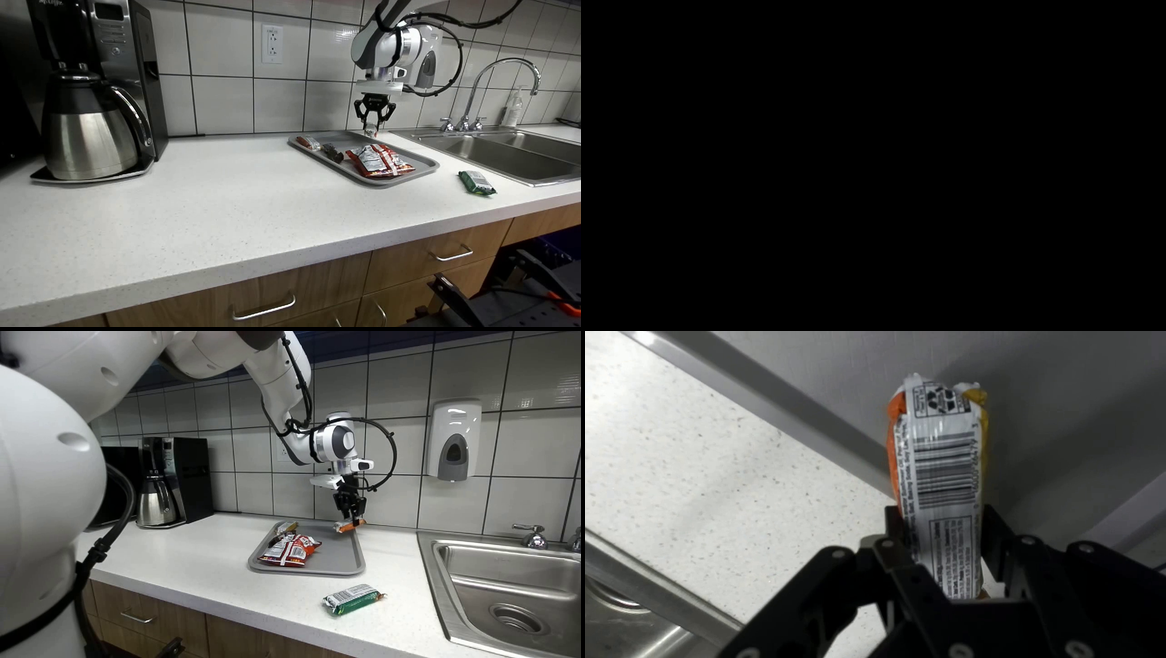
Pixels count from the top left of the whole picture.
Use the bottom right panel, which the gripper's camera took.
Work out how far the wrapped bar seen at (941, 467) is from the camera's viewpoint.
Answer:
14.0 centimeters
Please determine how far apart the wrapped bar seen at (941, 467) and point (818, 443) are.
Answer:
7.6 centimeters
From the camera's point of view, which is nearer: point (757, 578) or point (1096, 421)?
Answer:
point (1096, 421)
